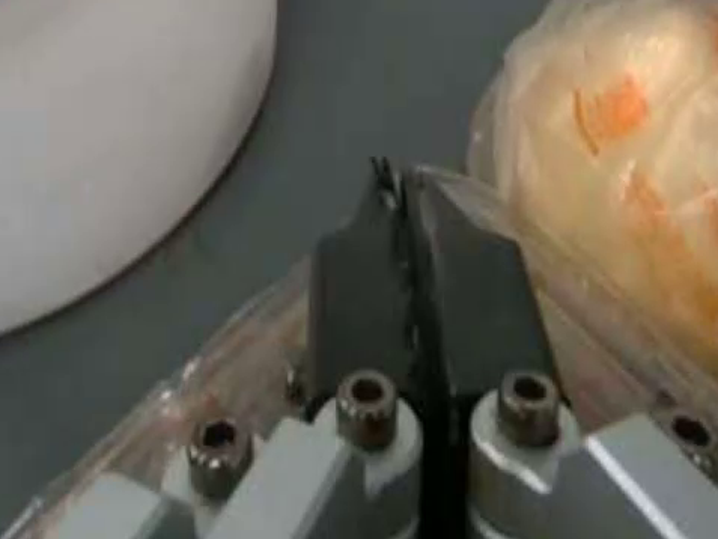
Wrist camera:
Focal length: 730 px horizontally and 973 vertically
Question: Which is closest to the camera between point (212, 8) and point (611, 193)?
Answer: Point (611, 193) sits closer.

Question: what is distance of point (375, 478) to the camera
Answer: 9.0cm.

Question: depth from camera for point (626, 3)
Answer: Roughly 17.3cm from the viewpoint.

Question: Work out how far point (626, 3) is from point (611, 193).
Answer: ~3.8cm

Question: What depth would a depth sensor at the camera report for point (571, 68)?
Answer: Point (571, 68) sits about 17.0cm away.

